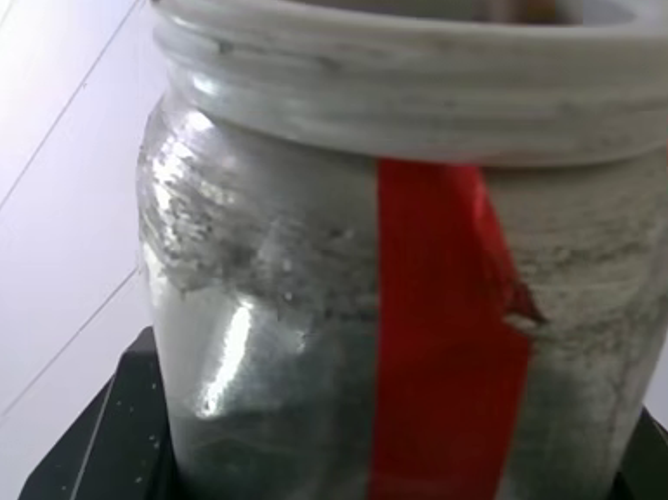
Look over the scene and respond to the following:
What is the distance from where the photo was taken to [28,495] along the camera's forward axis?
0.059 meters

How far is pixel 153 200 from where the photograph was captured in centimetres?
6.0

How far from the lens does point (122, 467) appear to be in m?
0.061

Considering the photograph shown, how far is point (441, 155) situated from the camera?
0.054 m

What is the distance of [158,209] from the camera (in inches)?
2.35

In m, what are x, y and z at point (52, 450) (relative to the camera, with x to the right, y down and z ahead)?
(-0.027, 0.019, 0.063)

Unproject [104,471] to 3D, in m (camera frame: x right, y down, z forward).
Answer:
(-0.021, 0.020, 0.060)

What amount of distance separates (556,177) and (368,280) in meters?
0.018

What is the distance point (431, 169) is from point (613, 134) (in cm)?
1.5

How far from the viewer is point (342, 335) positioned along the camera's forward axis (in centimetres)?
5.4

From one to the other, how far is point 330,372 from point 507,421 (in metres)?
0.015

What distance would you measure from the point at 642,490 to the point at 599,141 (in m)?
0.032

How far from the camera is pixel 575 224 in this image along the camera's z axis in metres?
0.056

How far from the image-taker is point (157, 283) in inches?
2.38

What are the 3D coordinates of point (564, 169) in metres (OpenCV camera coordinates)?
(0.019, -0.007, 0.056)

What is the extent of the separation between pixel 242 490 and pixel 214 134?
0.031 m

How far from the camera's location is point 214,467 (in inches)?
2.32
